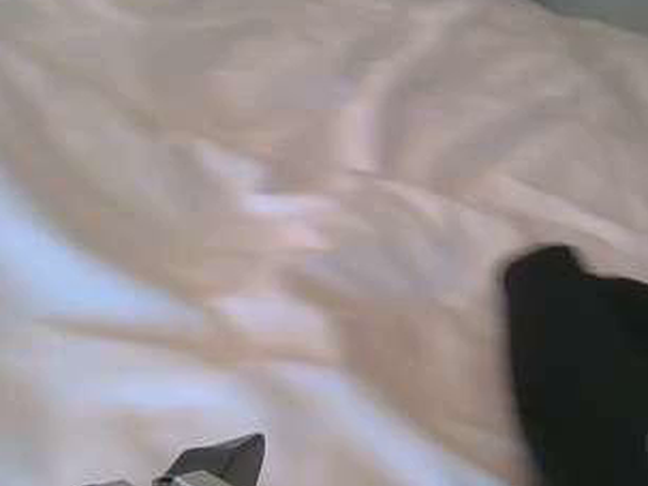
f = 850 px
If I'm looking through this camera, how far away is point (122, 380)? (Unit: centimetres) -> About 28.8 cm.
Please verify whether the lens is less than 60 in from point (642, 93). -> Yes.
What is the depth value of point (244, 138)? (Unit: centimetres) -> About 52.0 cm.
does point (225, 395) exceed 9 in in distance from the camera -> Yes.
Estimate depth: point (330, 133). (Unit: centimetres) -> About 57.2 cm.
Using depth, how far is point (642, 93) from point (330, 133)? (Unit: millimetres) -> About 552 mm.
